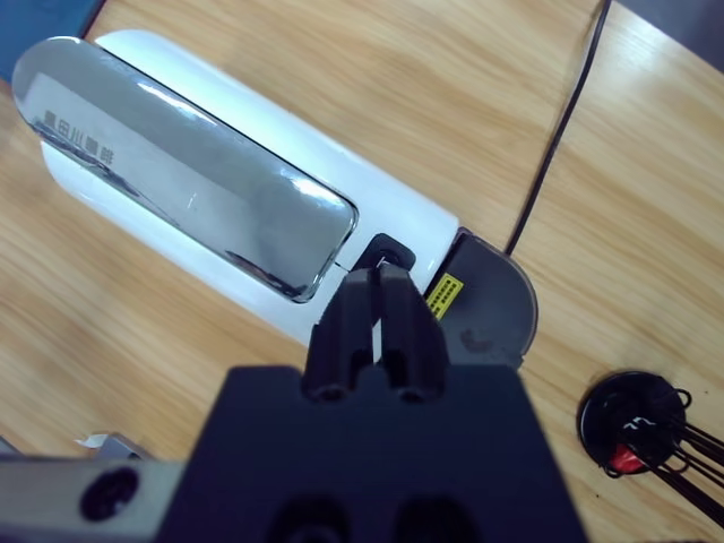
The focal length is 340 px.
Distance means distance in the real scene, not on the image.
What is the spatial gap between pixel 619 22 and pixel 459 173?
22.8 cm

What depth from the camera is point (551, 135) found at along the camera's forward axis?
0.347 m

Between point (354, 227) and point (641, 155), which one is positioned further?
point (641, 155)

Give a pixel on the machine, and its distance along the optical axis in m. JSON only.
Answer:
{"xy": [226, 192], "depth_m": 0.143}

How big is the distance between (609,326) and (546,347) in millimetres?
68

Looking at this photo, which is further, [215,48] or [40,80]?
[215,48]

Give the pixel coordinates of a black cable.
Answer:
[560,125]

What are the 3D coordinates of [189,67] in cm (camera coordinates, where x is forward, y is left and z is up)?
(15.7, 8.6, 10.5)

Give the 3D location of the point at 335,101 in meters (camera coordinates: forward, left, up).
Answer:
(0.361, 0.039, 0.201)

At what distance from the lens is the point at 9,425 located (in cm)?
40.6

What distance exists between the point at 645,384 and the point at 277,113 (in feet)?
1.366

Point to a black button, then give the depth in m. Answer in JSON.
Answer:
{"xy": [393, 250], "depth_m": 0.141}

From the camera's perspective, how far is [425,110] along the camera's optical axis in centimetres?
35.5

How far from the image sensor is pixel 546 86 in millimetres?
345

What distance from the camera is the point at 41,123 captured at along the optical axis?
147 millimetres

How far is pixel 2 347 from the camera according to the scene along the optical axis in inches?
15.73

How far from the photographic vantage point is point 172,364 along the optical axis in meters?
0.387

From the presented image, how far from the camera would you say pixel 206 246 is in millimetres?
150

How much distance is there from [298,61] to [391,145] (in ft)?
0.448

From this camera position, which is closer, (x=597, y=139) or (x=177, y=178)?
(x=177, y=178)
